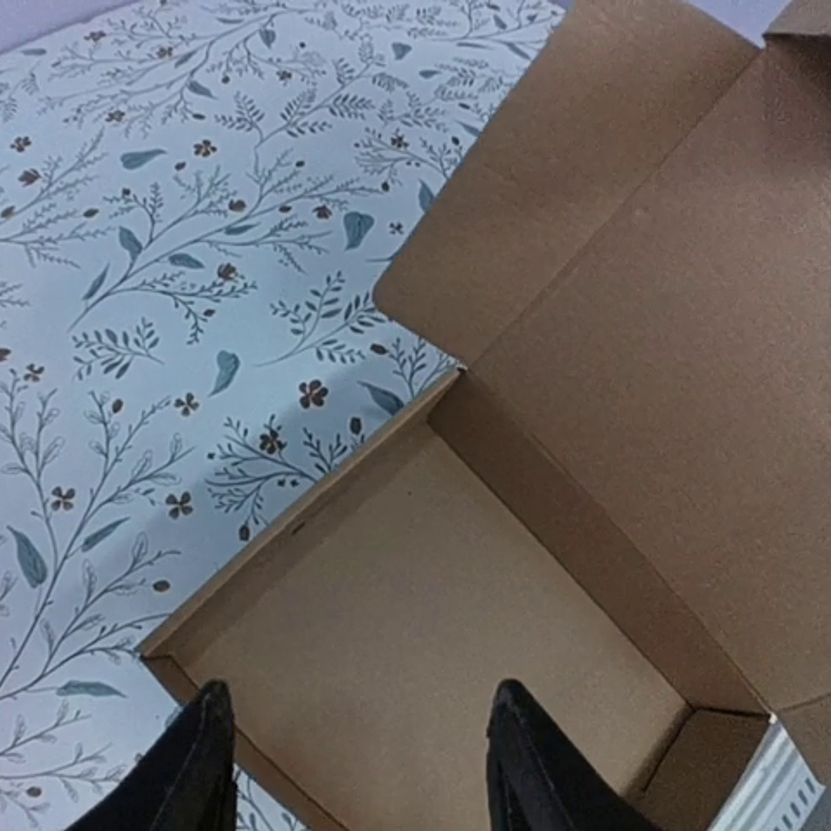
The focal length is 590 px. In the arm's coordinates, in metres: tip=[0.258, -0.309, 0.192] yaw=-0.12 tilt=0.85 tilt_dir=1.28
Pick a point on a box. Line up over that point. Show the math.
Box: at (650, 515)
Going straight down, the gripper lands at: (289, 670)
Offset right in the picture ≈ 0.148 m
Offset up in the picture ≈ 0.060 m
Picture right, in the arm's axes = (cos(yaw), sin(yaw)) = (cos(-0.12), sin(-0.12)) = (0.993, -0.120)
Picture up, in the arm's axes = (-sin(yaw), cos(yaw)) = (0.120, 0.993)
Move = offset right × picture right + offset up × picture up = 0.148 × (0.993, -0.120) + 0.060 × (0.120, 0.993) = (0.154, 0.042) m
Goal = tip + move = (0.258, -0.309) + (0.154, 0.042) = (0.412, -0.267) m
Length of the move = √(0.154² + 0.042²) = 0.160 m
Lined up already (within 0.02 m)? 0.160 ≥ 0.02, so no
